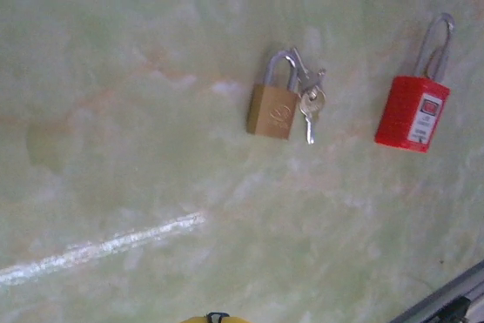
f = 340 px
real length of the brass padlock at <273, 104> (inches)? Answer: 1.7 inches
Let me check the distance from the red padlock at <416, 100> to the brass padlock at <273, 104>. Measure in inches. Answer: 4.4 inches
